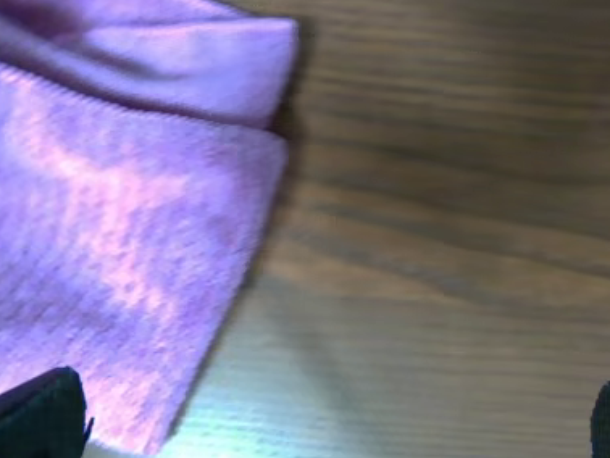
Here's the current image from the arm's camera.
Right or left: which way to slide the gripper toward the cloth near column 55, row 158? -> left
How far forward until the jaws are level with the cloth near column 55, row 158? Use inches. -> 3.9
